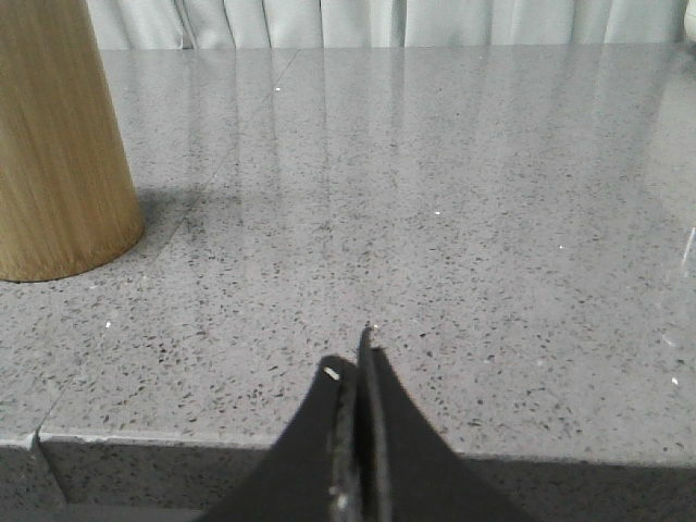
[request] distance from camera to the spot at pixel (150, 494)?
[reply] 19.0 centimeters.
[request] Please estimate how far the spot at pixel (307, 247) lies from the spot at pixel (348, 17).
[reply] 51.7 centimeters.
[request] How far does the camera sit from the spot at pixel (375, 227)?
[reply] 30.1 centimeters.
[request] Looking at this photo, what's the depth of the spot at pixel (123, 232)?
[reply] 28.0 centimeters.
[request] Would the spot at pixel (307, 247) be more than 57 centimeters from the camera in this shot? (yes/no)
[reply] No.
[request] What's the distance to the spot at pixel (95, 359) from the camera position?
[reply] 21.5 centimeters.
